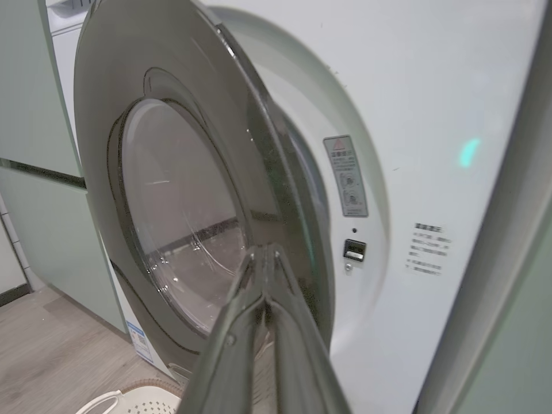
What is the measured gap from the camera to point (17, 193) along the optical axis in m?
0.743

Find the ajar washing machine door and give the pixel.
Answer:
(177, 207)

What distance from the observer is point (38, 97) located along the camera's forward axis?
1.605ft

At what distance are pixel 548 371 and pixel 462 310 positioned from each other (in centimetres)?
8.4

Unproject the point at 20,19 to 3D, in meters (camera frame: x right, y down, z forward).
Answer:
(-0.446, -0.329, 0.442)

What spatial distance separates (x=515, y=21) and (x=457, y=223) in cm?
14.4

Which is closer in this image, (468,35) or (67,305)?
(468,35)

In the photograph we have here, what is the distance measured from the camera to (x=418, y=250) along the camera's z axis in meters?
0.255

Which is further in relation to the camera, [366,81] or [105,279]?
[105,279]

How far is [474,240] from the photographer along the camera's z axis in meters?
0.232

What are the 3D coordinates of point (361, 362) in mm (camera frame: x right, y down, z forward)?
(101, 184, 333)

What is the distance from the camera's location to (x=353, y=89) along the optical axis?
0.780ft

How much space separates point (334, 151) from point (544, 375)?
0.916 ft

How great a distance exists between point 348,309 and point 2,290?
1.221 meters

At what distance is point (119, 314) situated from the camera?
25.77 inches

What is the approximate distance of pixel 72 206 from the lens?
0.578 m

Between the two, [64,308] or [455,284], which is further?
[64,308]

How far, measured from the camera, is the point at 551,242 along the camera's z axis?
0.214 m
